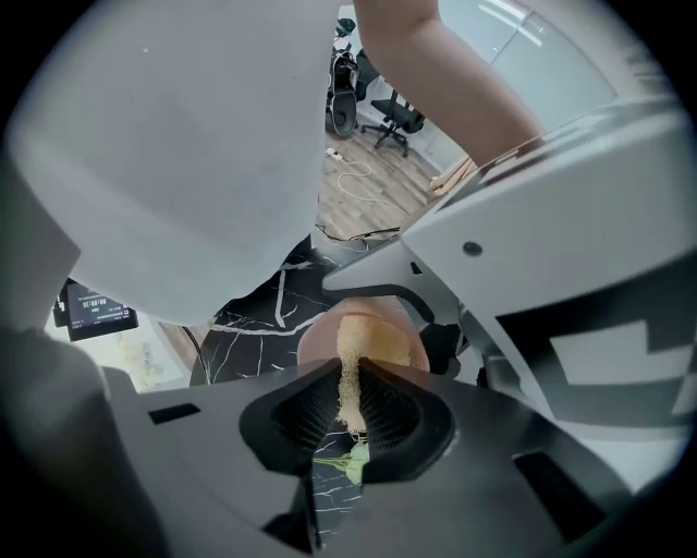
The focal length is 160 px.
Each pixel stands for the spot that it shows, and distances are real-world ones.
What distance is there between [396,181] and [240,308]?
1893 millimetres

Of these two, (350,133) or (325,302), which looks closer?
(325,302)

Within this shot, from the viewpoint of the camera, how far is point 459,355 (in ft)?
0.24

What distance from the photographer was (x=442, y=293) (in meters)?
0.07

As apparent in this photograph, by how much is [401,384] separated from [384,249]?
65 mm

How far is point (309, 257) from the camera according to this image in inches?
12.05

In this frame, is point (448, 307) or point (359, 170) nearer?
point (448, 307)

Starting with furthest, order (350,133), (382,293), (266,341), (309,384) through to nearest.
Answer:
(350,133), (266,341), (382,293), (309,384)

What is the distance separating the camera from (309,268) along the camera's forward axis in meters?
0.30

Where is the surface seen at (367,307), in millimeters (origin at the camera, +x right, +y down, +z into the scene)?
(11, 19, 108)

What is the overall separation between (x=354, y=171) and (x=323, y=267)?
155.8 cm

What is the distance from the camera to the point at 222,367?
210 mm

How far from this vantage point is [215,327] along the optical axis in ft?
0.74

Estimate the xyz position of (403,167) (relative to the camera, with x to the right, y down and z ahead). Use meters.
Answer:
(0.652, -1.366, 1.745)

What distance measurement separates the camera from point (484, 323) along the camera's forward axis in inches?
1.83

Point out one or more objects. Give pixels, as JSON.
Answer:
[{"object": "yellow mesh scrubber", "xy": [351, 376]}]

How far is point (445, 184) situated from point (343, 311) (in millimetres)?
2045

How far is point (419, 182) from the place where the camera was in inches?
68.65
